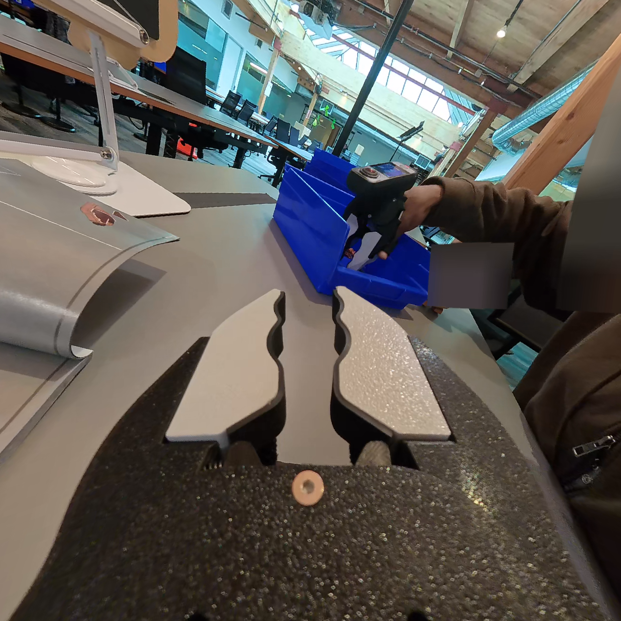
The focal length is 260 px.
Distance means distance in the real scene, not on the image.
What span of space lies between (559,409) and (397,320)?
21.8cm

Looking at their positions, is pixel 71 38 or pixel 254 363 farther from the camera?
pixel 71 38

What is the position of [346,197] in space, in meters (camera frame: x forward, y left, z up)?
(0.577, -0.081, 0.250)

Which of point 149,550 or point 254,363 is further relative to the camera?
point 254,363

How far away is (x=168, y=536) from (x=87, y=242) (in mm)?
165

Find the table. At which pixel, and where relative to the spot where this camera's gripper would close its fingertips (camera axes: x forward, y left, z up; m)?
[218, 242], offset (0.207, 0.123, 0.083)

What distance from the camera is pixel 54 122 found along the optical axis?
8.040ft

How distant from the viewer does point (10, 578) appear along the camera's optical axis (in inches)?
3.55

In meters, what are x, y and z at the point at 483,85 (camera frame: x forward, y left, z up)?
(4.494, -2.987, 3.880)

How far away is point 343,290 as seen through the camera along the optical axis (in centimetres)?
12.2

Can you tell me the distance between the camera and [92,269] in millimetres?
137

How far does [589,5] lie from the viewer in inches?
101.72

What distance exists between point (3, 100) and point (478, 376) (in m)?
4.101

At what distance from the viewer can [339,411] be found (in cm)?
7.2

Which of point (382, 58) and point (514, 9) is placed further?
point (514, 9)

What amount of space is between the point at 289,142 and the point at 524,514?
18.631 feet

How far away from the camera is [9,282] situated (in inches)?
4.70

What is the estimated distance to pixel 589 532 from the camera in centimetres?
23.9
